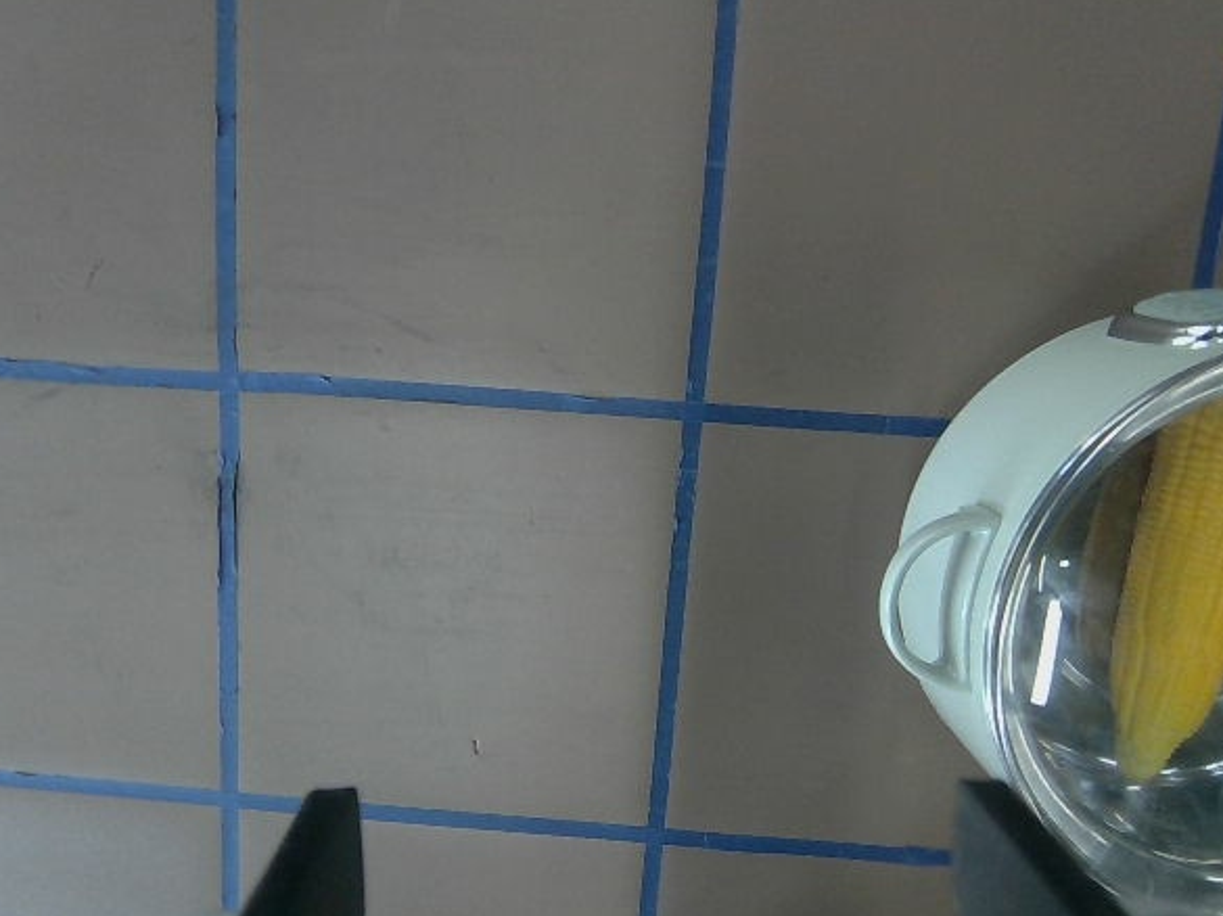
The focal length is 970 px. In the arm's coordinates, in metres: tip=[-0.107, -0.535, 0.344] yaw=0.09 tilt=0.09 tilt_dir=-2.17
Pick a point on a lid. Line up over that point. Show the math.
Lid: pixel (1115, 634)
Going straight down, the gripper lands at: (636, 455)
Gap right in the picture ≈ 0.218 m
Gap up in the picture ≈ -0.072 m
Picture right, in the arm's axes = (cos(yaw), sin(yaw)) = (cos(0.09), sin(0.09)) = (0.996, 0.090)
Picture up, in the arm's axes = (-sin(yaw), cos(yaw)) = (-0.090, 0.996)
Move = gap right × picture right + gap up × picture up = 0.218 × (0.996, 0.090) + (-0.072) × (-0.090, 0.996) = (0.224, -0.052) m
New position = tip + move = (-0.107, -0.535) + (0.224, -0.052) = (0.117, -0.587) m
Length of the move = √(0.224² + (-0.052)²) = 0.230 m
Lined up to begin with (within 0.02 m)? 0.230 ≥ 0.02, so no
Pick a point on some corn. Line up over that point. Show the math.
Corn: pixel (1175, 638)
Going straight down, the gripper lands at: (636, 455)
Gap right in the picture ≈ 0.236 m
Gap up in the picture ≈ -0.067 m
Picture right, in the arm's axes = (cos(yaw), sin(yaw)) = (cos(0.09), sin(0.09)) = (0.996, 0.090)
Picture up, in the arm's axes = (-sin(yaw), cos(yaw)) = (-0.090, 0.996)
Move = gap right × picture right + gap up × picture up = 0.236 × (0.996, 0.090) + (-0.067) × (-0.090, 0.996) = (0.241, -0.045) m
New position = tip + move = (-0.107, -0.535) + (0.241, -0.045) = (0.134, -0.580) m
Length of the move = √(0.241² + (-0.045)²) = 0.245 m
Lined up to begin with (within 0.02 m)? 0.245 ≥ 0.02, so no
